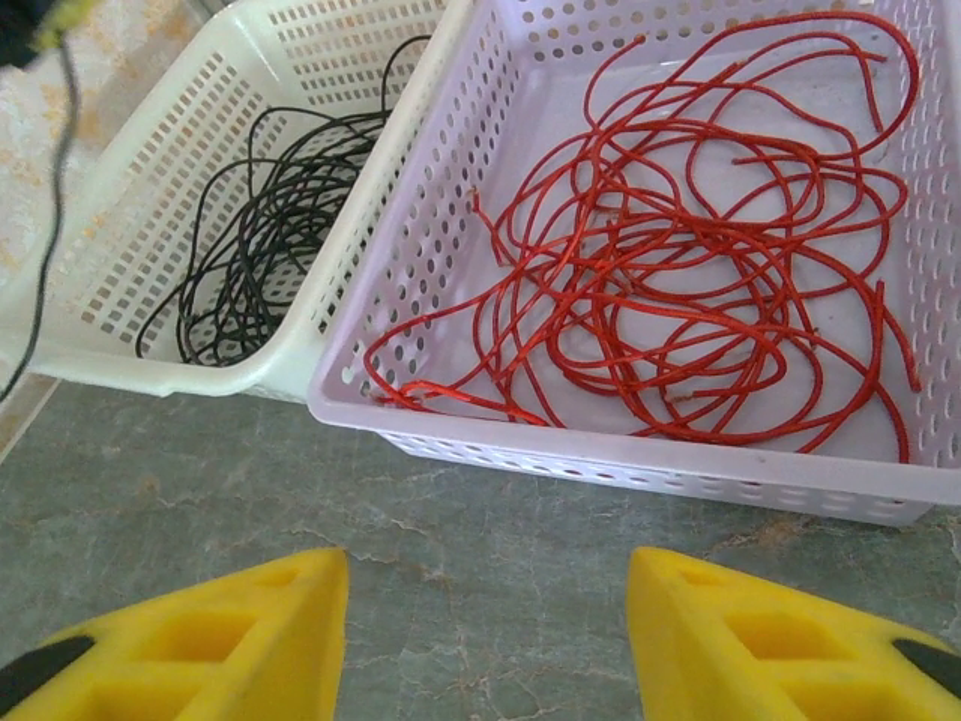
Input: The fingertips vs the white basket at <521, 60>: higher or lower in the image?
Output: Lower
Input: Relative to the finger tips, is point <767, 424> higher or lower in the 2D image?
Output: Higher
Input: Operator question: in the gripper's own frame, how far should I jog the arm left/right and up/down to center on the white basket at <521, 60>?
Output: Right 0.026 m / up 0.080 m
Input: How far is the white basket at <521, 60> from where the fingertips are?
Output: Approximately 0.429 m
